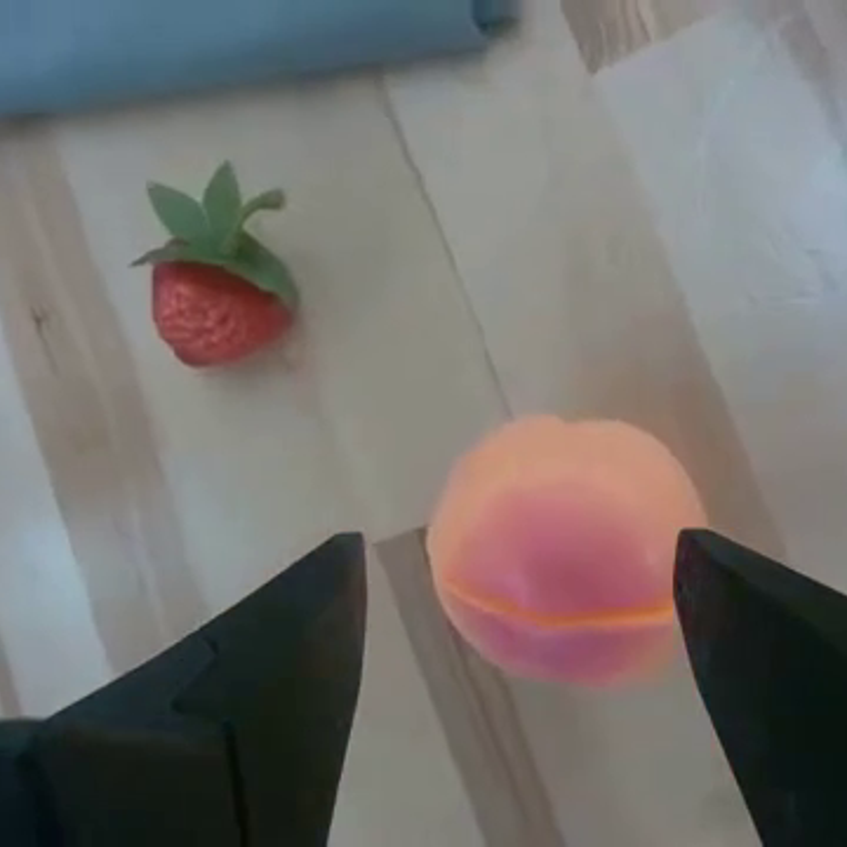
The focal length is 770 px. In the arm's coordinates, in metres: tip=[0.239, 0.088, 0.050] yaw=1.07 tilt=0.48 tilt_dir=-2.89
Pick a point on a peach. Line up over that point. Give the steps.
Peach: at (570, 504)
Going straight down, the gripper lands at: (556, 536)
Gap right in the image ≈ 0.002 m
Gap up in the image ≈ 0.006 m
Image right, in the arm's axes = (cos(yaw), sin(yaw)) = (cos(1.07), sin(1.07)) = (0.480, 0.877)
Image up, in the arm's axes = (-sin(yaw), cos(yaw)) = (-0.877, 0.480)
Move = gap right · image right + gap up · image up = 0.002 · (0.480, 0.877) + 0.006 · (-0.877, 0.480) = (-0.004, 0.005) m
New position = tip + move = (0.239, 0.088) + (-0.004, 0.005) = (0.235, 0.093) m
Length of the move = √((-0.004)² + 0.005²) = 0.006 m
Lined up to begin with (within 0.02 m)? 0.006 < 0.02, so yes
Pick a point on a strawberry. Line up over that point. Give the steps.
Strawberry: at (224, 290)
Going straight down, the gripper lands at: (556, 536)
Gap right in the image ≈ -0.077 m
Gap up in the image ≈ 0.048 m
Image right, in the arm's axes = (cos(yaw), sin(yaw)) = (cos(1.07), sin(1.07)) = (0.480, 0.877)
Image up, in the arm's axes = (-sin(yaw), cos(yaw)) = (-0.877, 0.480)
Move = gap right · image right + gap up · image up = -0.077 · (0.480, 0.877) + 0.048 · (-0.877, 0.480) = (-0.079, -0.044) m
New position = tip + move = (0.239, 0.088) + (-0.079, -0.044) = (0.160, 0.044) m
Length of the move = √((-0.079)² + (-0.044)²) = 0.090 m
Lined up to begin with (within 0.02 m)? 0.090 ≥ 0.02, so no
